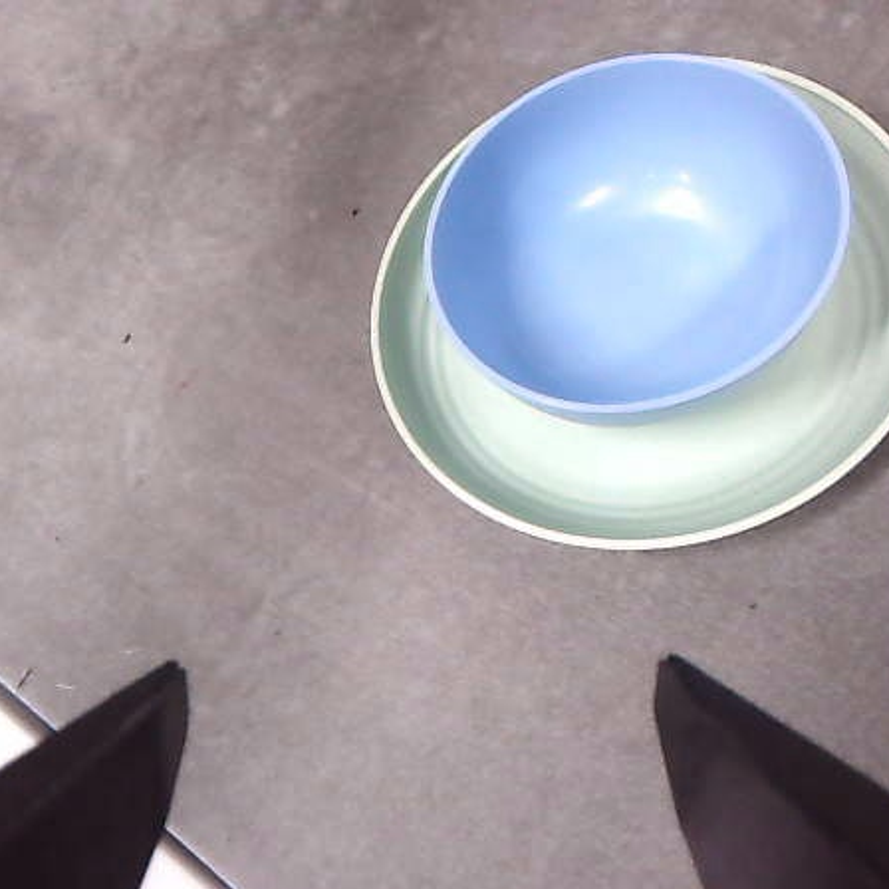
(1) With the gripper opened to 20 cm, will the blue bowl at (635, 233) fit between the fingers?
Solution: Yes
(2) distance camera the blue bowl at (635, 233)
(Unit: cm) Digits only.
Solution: 36.2
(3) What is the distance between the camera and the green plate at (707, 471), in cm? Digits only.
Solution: 31.6
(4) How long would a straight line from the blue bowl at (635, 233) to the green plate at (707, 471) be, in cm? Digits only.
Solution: 10.8
